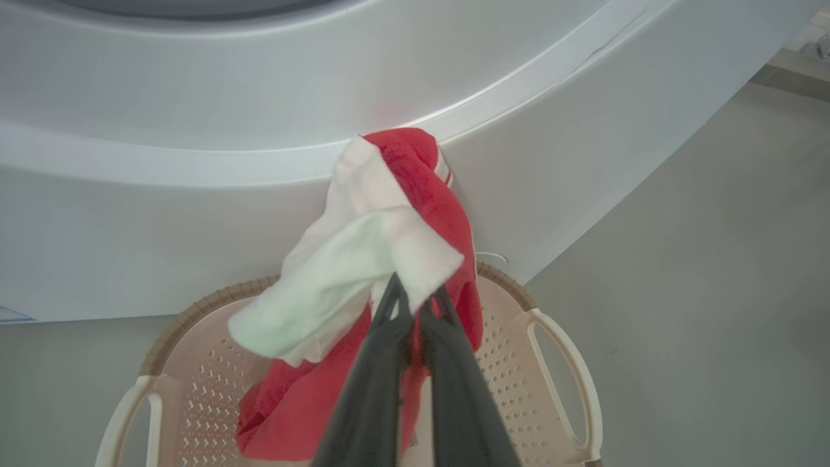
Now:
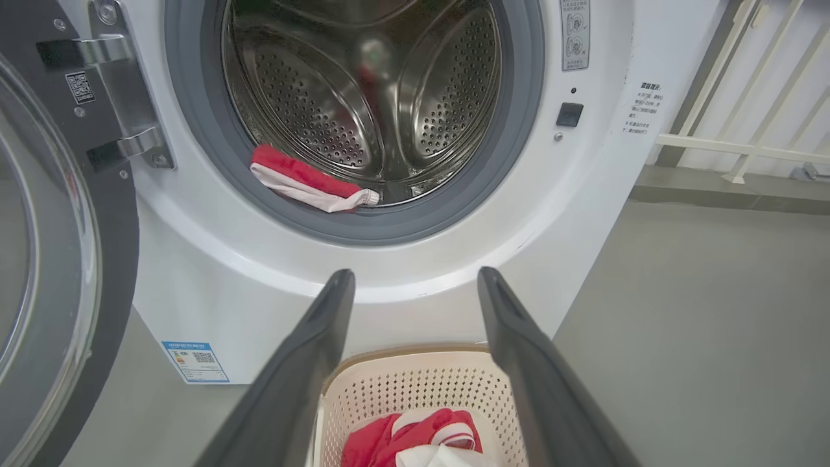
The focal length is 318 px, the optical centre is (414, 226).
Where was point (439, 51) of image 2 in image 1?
out of view
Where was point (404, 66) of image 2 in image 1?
out of view
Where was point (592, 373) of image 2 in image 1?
[569, 282]
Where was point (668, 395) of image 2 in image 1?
[648, 307]
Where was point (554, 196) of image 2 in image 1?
out of view
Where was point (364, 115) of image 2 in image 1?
out of view
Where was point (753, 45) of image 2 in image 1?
out of view
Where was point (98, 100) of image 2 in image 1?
out of view
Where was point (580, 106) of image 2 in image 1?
out of view
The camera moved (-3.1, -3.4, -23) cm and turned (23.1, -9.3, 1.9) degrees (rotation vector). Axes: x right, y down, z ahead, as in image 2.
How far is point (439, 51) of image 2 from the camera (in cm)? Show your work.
Match in image 1: out of view, so can't triangulate
Depth ≈ 52.3 cm
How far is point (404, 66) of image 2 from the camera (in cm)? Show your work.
Match in image 1: out of view, so can't triangulate
Depth ≈ 54.3 cm
